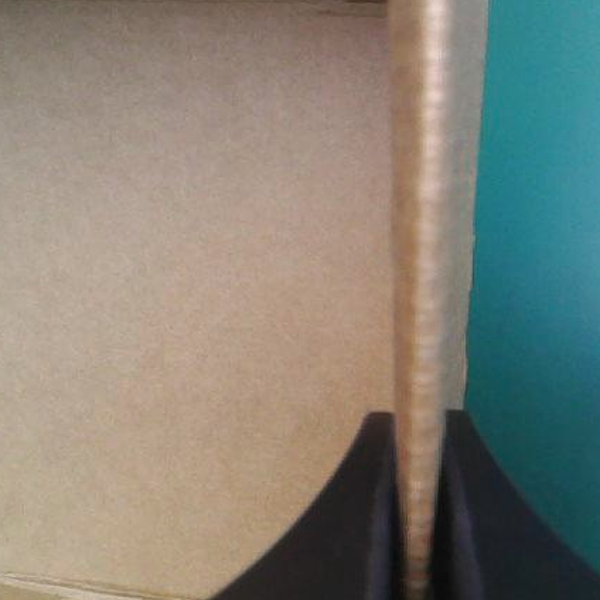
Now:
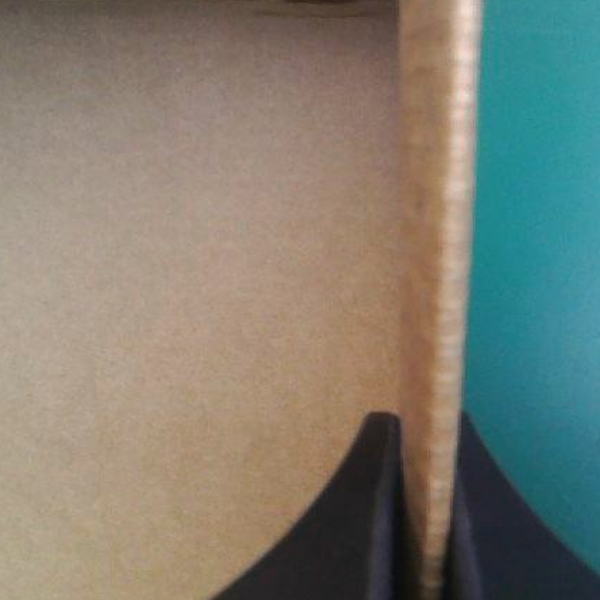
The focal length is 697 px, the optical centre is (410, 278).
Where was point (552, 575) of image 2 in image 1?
on the gripper
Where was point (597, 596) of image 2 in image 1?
on the gripper
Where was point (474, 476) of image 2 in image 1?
on the gripper
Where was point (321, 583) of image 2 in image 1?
on the gripper
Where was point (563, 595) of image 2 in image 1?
on the gripper
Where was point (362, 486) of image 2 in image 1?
on the gripper
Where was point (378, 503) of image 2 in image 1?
on the gripper
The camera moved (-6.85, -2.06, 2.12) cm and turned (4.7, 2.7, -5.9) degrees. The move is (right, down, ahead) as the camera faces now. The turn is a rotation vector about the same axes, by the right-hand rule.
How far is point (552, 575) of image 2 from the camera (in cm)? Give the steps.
Same point in image 1: it moves with the camera, so can't triangulate
Depth by eye ≈ 7.3 cm
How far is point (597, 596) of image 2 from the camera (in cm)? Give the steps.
Same point in image 1: it moves with the camera, so can't triangulate
Depth by eye ≈ 6.9 cm
